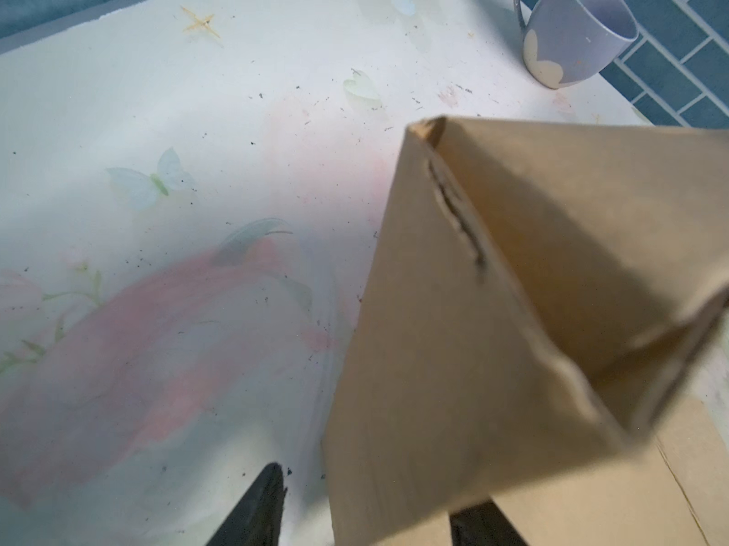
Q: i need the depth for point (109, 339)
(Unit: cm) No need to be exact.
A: 16 centimeters
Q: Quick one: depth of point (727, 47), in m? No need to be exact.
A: 0.48 meters
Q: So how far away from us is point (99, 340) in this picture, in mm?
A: 156 millimeters
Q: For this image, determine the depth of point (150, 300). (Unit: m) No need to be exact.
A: 0.17 meters
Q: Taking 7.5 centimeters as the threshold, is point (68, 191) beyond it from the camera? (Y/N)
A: Y
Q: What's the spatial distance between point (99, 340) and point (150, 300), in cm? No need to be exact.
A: 3 centimeters
